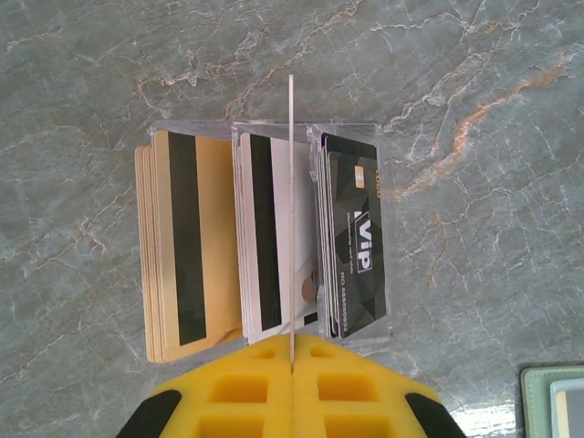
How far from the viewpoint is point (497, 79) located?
0.694 feet

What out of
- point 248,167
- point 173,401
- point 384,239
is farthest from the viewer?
point 384,239

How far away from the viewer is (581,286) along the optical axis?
21.1cm

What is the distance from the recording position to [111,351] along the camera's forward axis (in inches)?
8.26

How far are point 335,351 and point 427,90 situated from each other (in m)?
0.18

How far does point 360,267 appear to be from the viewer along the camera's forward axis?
177 millimetres

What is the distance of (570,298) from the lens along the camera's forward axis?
211 millimetres

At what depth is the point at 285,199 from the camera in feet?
0.54

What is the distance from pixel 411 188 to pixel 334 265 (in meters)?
0.08

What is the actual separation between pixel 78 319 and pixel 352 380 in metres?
0.20

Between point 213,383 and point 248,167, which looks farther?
point 248,167

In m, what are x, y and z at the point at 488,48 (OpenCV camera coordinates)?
(0.120, -0.102, 0.212)

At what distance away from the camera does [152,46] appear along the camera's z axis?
0.693 feet

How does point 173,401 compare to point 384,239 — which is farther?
point 384,239

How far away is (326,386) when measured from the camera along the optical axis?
0.07m

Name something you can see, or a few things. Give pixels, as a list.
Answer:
- three-slot clear rack (356, 128)

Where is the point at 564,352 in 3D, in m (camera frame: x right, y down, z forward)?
(0.164, 0.079, 0.210)

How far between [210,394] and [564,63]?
26.3cm
